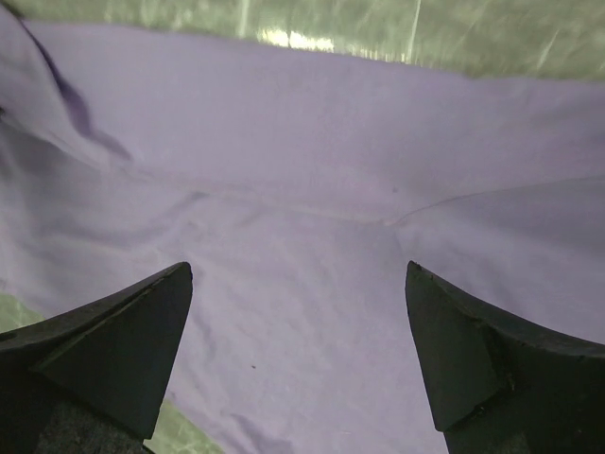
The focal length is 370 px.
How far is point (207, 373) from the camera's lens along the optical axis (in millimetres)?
351

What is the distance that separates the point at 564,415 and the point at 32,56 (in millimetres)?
435

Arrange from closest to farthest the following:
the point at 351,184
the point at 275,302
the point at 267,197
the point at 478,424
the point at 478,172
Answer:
the point at 478,424 < the point at 478,172 < the point at 351,184 < the point at 267,197 < the point at 275,302

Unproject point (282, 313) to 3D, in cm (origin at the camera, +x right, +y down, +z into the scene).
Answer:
(-2.2, 6.9, 29.0)

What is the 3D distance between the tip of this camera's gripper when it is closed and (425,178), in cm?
10.8

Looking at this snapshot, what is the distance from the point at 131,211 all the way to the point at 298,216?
16.8 cm

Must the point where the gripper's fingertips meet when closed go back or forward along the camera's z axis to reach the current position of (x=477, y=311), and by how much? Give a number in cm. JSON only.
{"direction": "back", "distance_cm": 5.7}

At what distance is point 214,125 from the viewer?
267 millimetres

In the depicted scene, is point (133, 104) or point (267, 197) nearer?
point (267, 197)

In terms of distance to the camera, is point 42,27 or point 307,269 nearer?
point 307,269

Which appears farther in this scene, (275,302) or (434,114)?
(275,302)

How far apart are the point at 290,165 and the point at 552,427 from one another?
0.688ft

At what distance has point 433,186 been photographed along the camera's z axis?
0.704 ft

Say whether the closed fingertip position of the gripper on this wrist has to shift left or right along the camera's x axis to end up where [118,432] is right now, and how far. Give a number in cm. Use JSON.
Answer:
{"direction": "left", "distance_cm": 4.3}

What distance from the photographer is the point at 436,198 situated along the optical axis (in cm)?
21.6

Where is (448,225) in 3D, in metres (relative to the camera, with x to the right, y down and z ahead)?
(0.081, 0.000, 0.216)

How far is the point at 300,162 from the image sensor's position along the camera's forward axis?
246 mm

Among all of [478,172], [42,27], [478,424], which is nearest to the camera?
[478,424]

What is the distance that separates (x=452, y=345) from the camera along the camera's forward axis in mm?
98

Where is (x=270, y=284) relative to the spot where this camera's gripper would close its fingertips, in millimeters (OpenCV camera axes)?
(-25, 27, 137)

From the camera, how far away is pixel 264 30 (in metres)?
0.23

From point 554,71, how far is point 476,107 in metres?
0.04

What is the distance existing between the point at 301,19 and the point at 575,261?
20.5 cm

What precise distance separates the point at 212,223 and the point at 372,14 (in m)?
0.18

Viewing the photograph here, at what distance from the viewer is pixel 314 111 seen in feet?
0.76

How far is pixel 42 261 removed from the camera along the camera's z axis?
16.59 inches

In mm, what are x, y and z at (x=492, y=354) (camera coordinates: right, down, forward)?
(38, 27, 76)
